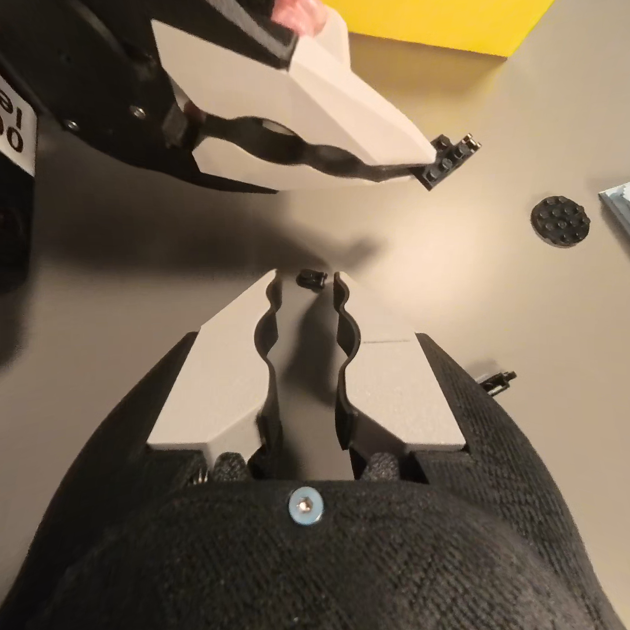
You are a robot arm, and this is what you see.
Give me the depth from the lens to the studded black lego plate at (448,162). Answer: I'd say 4.8 inches.
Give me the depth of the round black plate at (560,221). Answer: I'd say 6.8 inches.
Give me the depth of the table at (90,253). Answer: I'd say 5.9 inches.
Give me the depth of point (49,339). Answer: I'd say 5.5 inches.
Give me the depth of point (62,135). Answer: I'd say 6.5 inches.
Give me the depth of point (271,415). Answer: I'd say 3.0 inches.
